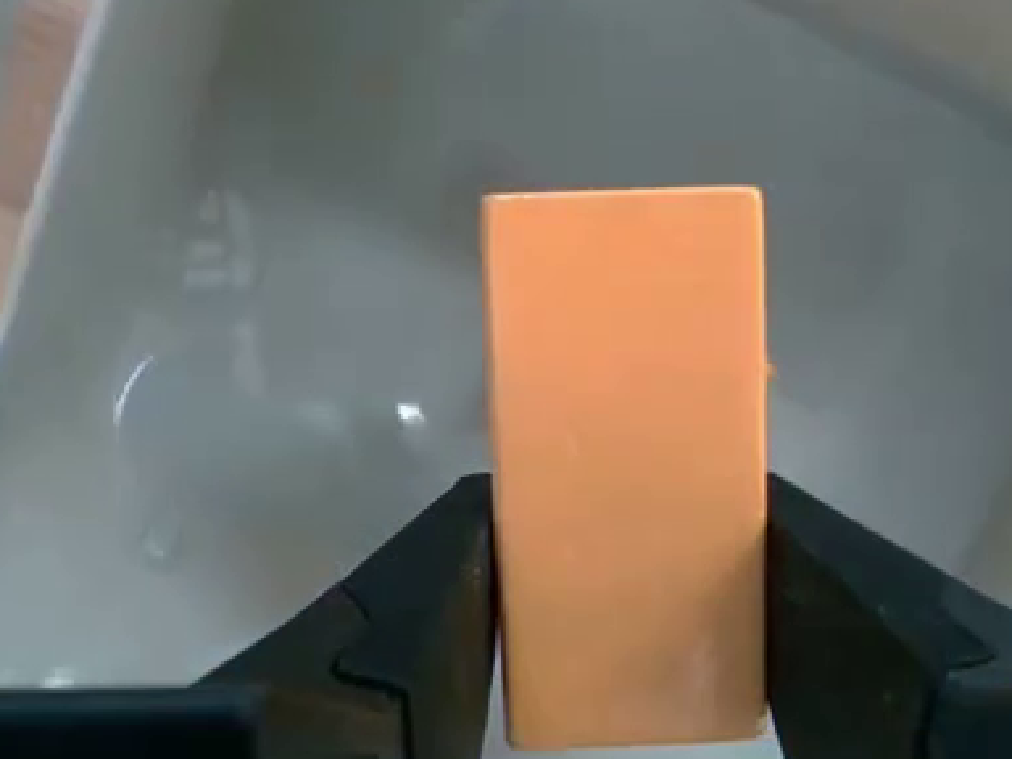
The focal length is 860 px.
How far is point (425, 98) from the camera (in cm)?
15.0
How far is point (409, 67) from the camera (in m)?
0.148
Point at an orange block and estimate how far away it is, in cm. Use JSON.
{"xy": [628, 457], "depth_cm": 8.9}
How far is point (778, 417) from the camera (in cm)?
18.3
